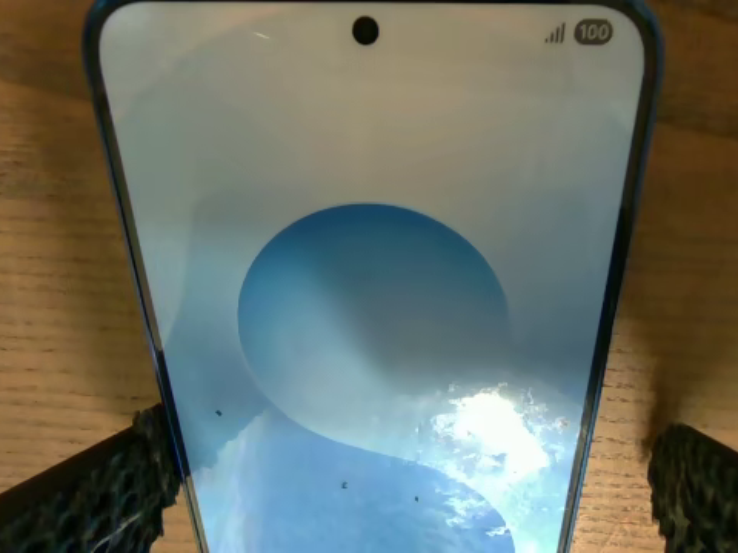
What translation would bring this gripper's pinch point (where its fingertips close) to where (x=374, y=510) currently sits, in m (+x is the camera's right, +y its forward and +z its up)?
(-0.007, 0.000, -0.011)

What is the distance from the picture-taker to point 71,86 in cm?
7.8

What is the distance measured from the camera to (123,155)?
0.239ft

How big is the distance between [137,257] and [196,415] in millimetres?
30

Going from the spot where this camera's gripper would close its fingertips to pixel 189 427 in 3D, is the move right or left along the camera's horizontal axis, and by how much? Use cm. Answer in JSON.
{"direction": "left", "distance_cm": 4.0}

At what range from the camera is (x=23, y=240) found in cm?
8.9

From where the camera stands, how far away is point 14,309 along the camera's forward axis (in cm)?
9.5

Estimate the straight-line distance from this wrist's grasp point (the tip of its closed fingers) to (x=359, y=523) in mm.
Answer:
17

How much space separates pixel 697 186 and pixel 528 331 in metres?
0.035

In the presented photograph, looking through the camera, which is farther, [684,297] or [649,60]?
[684,297]

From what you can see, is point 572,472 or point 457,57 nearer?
point 457,57

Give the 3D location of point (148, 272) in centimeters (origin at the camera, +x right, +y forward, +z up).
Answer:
(-3.4, 8.0, 0.1)

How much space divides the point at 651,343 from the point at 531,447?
0.093ft

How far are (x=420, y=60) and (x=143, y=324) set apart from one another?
0.198 ft

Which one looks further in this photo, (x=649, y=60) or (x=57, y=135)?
(x=57, y=135)

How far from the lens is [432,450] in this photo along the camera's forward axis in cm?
8.8

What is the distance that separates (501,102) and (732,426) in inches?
3.08

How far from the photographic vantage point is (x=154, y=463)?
0.097 m

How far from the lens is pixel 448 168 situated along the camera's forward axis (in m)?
0.068

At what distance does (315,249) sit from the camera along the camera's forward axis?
0.247 ft

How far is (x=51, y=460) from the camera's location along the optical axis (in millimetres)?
109

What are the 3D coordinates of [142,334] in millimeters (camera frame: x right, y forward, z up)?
(-41, 94, -10)

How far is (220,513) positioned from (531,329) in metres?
0.070

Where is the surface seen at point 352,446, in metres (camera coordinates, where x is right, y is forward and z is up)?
(-0.003, 0.090, -0.030)
